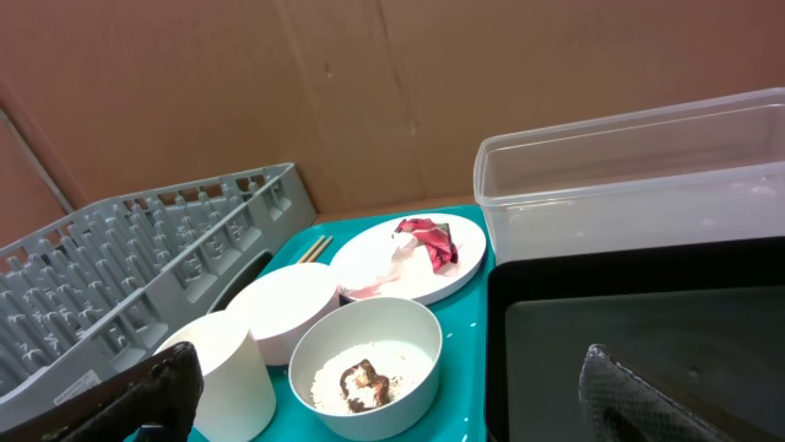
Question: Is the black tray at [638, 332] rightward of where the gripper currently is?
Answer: Yep.

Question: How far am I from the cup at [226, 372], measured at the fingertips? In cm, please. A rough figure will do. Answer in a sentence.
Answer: The Euclidean distance from the gripper fingertips to the cup at [226, 372] is 23 cm.

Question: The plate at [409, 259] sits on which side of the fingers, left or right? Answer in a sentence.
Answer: With respect to the fingers, the plate at [409, 259] is located on the right.

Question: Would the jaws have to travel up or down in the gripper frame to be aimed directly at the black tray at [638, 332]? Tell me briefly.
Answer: The gripper should go down.

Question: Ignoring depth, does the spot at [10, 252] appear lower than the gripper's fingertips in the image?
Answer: Nope.

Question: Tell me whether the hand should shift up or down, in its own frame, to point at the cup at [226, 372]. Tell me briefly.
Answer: The gripper should go down.

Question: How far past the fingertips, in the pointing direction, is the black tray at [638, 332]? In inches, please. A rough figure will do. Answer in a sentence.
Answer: For the fingertips to be even with the black tray at [638, 332], the arm must advance 7 in.

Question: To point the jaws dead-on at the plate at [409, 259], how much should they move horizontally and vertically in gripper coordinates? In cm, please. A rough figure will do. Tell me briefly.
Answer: Move the gripper 2 cm right and 15 cm down.

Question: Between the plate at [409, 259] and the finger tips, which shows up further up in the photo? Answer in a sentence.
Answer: The plate at [409, 259] is further up in the photo.

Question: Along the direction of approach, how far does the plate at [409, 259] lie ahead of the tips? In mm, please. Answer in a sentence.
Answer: Depth-wise, along the approach, the plate at [409, 259] lies in front of the fingers by 314 mm.

